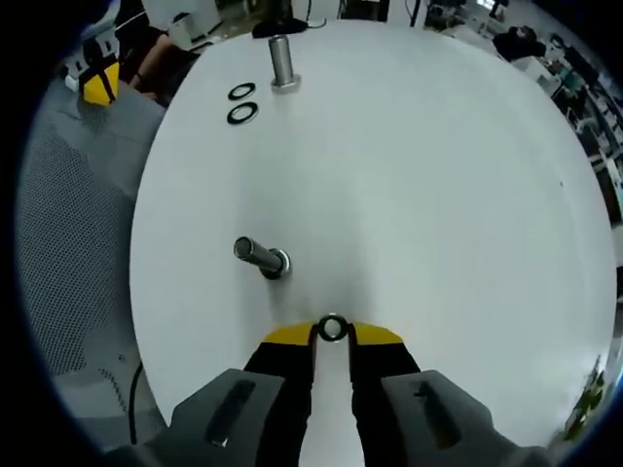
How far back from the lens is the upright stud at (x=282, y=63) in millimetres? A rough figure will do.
Approximately 150mm.
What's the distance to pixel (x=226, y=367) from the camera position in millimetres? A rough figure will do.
Roughly 116mm from the viewpoint.
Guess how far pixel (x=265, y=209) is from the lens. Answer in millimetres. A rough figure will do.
148mm, roughly.
